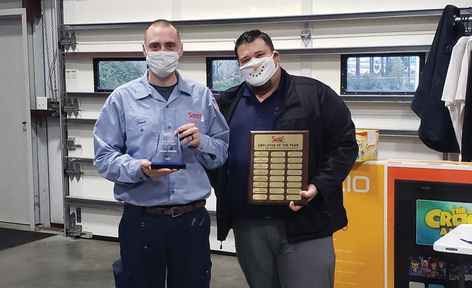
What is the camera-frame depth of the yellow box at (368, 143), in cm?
334.6
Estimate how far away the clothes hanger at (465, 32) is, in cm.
383.0
